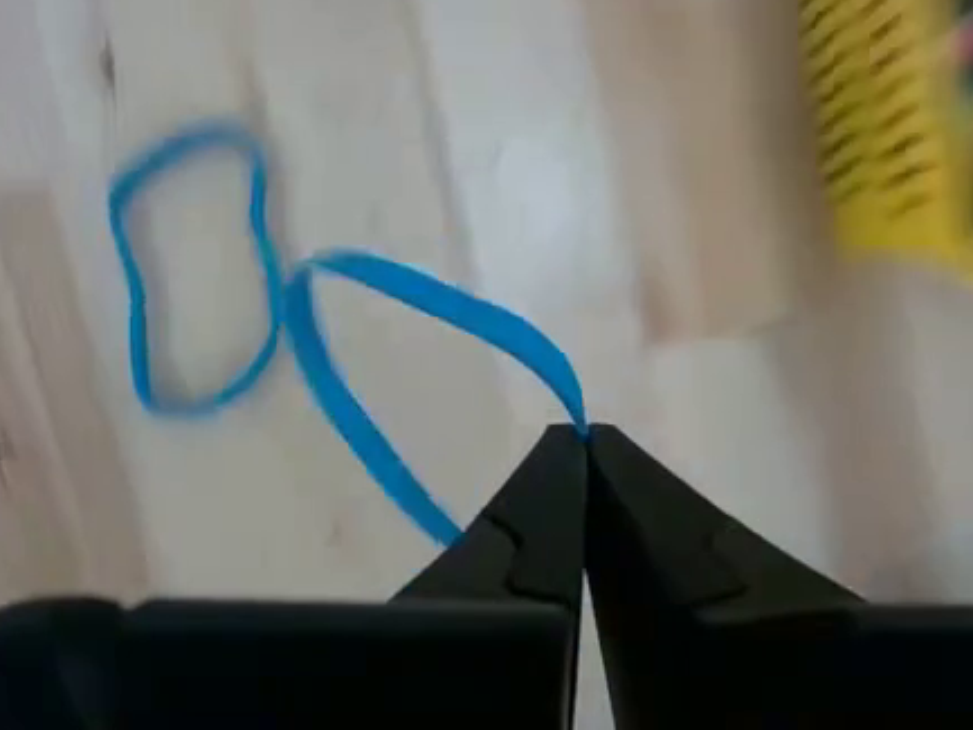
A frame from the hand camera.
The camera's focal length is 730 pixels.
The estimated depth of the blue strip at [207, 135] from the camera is 180 millimetres.
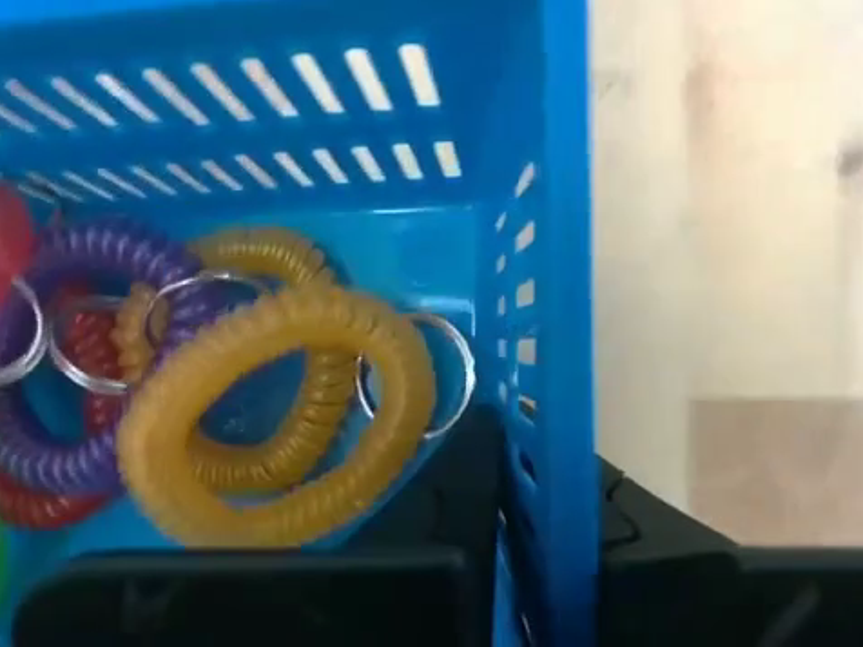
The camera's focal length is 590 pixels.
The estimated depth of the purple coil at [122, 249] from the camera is 115 millimetres.
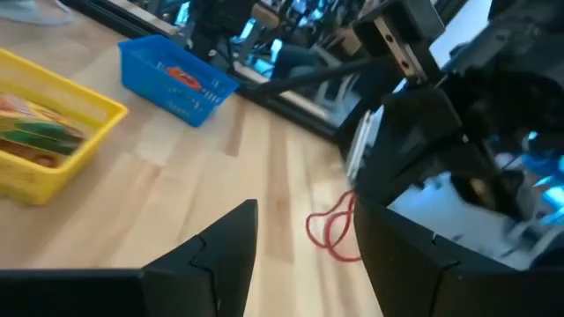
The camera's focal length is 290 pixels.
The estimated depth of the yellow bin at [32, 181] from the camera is 205 millimetres.
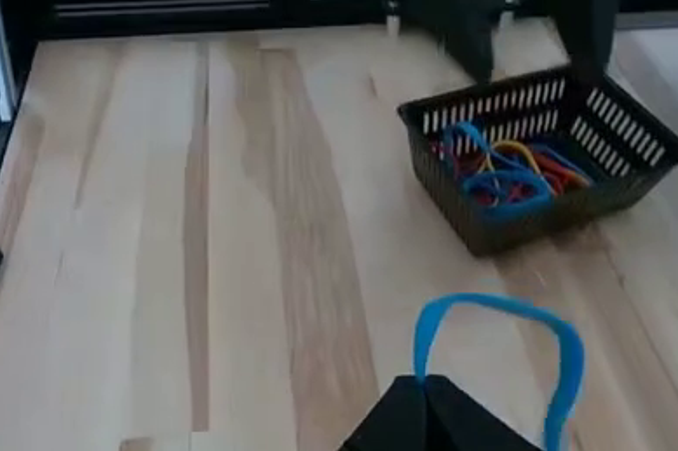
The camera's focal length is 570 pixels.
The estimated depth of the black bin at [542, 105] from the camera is 409 millimetres.
